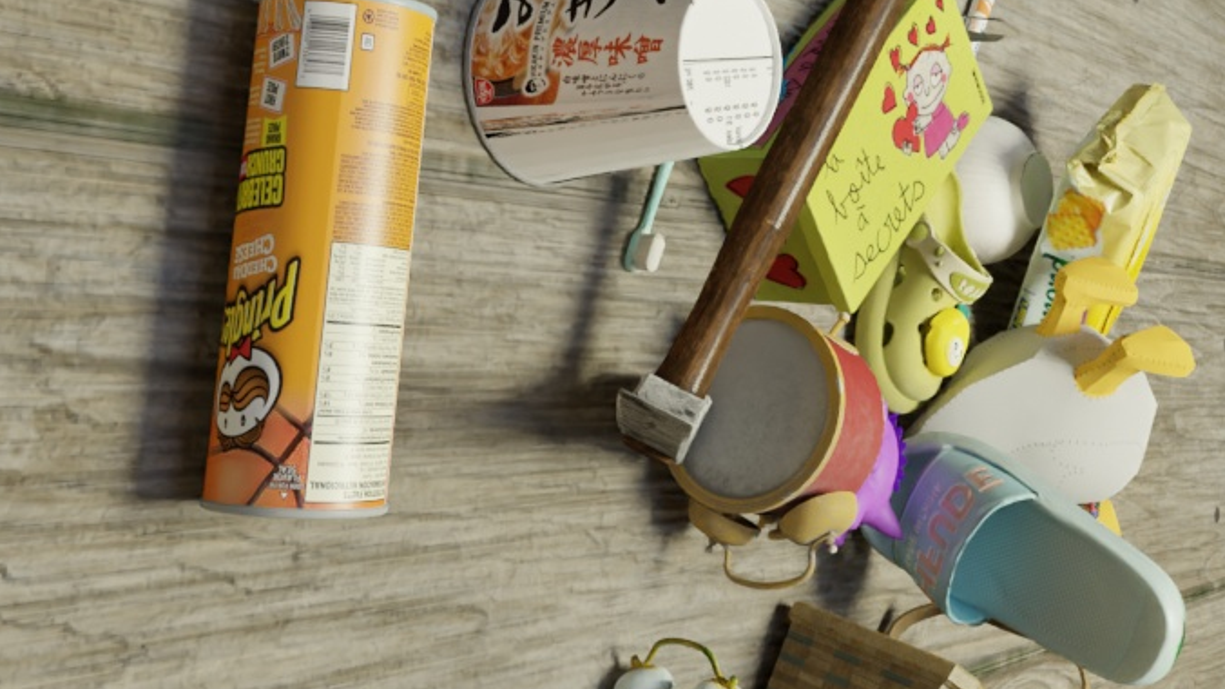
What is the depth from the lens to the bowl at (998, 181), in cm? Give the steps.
Edge pixels: (995, 115), (995, 263)
True size across the line of sight ~ 11.2 cm
Size in pixels = 263 - 115 = 148 px
Focal length ~ 1660 px
Depth = focal length * true size / size in pixels = 1660 * 11.2 / 148 = 125.6 cm
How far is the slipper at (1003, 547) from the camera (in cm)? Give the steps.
Edge pixels: (891, 495), (1178, 652)
True size across the line of sight ~ 20.8 cm
Size in pixels = sqrt((1178 - 891)**2 + (652 - 495)**2) = 327 px
Depth = focal length * true size / size in pixels = 1660 * 20.8 / 327 = 105.6 cm
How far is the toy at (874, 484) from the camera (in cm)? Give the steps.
Edge pixels: (891, 415), (831, 550)
True size across the line of sight ~ 9.5 cm
Size in pixels = sqrt((891 - 831)**2 + (550 - 415)**2) = 148 px
Depth = focal length * true size / size in pixels = 1660 * 9.5 / 148 = 106.6 cm
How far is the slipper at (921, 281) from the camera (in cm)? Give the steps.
Edge pixels: (952, 176), (898, 413)
True size across the line of sight ~ 17.0 cm
Size in pixels = sqrt((952 - 898)**2 + (413 - 176)**2) = 243 px
Depth = focal length * true size / size in pixels = 1660 * 17.0 / 243 = 116.1 cm
